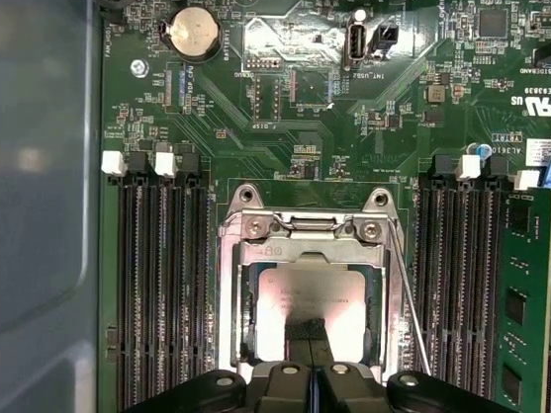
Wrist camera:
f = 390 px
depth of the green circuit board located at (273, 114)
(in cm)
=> 16.3
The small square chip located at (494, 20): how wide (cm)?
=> 1.1
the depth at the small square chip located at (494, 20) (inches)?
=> 6.3
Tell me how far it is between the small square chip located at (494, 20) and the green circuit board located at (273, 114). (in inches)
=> 3.9
